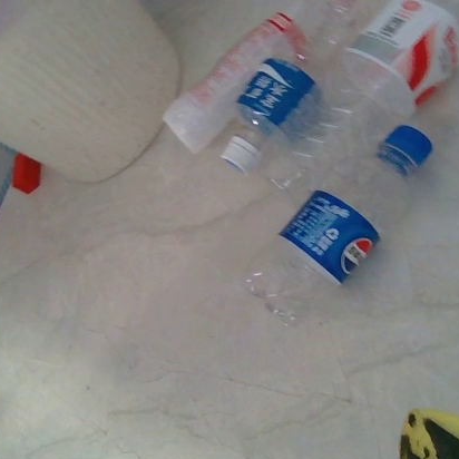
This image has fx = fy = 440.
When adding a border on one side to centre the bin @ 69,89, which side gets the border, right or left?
left
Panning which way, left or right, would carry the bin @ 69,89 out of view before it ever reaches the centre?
right
